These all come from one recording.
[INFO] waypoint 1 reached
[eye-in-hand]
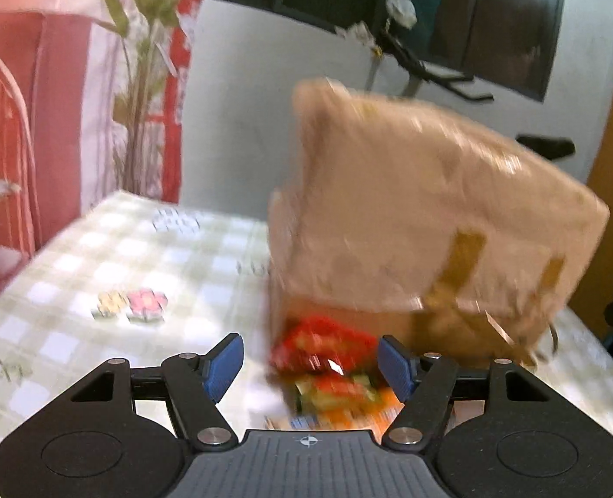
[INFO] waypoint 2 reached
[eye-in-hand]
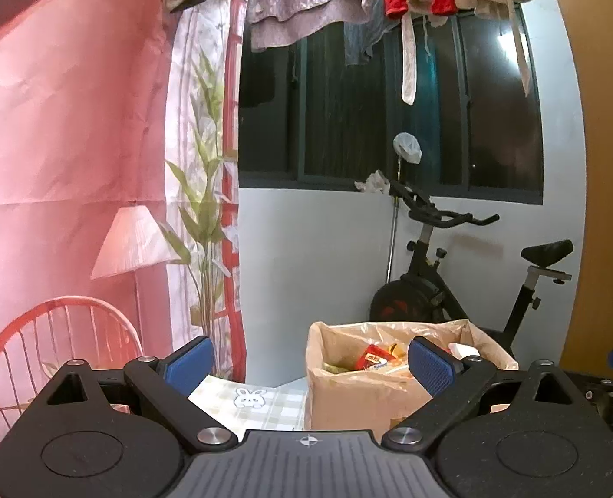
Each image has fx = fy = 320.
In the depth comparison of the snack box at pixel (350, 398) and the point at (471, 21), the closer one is the snack box at pixel (350, 398).
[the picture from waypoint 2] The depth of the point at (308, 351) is 44.1cm.
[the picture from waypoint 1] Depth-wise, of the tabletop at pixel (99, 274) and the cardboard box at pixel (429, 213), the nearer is the cardboard box.
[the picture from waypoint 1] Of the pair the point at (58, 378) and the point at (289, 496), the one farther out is the point at (58, 378).
